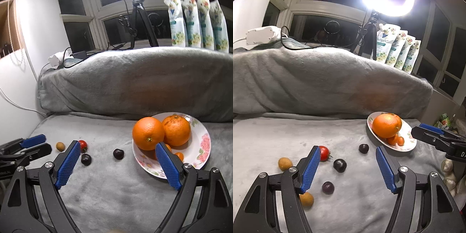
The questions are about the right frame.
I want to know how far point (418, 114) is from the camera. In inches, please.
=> Close to 18.9 inches.
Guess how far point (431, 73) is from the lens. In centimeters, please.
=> The depth is 136.7 centimeters.
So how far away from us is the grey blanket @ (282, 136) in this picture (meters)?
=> Roughly 0.235 meters.
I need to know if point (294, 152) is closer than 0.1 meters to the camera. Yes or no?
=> no
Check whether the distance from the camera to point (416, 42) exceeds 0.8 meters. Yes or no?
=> no
